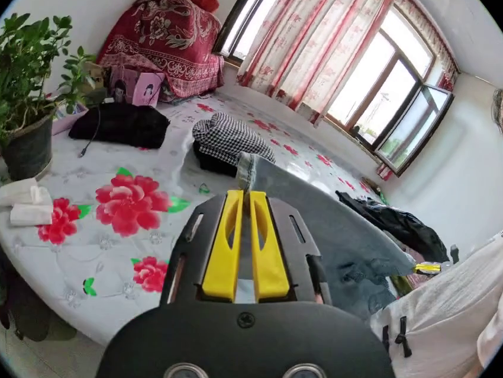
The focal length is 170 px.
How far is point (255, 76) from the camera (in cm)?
143.9
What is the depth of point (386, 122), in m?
1.839
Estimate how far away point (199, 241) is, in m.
0.080
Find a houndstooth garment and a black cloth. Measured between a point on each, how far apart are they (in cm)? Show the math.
Houndstooth garment: pixel (224, 137), depth ~ 51.1 cm
Black cloth: pixel (123, 124), depth ~ 46.7 cm
Offset across the image ~ 37.7 cm
Depth offset = 51.1 - 46.7 = 4.4 cm
Total distance = sqrt(offset across the image**2 + depth offset**2) = sqrt(37.7**2 + 4.4**2) = 38.0 cm
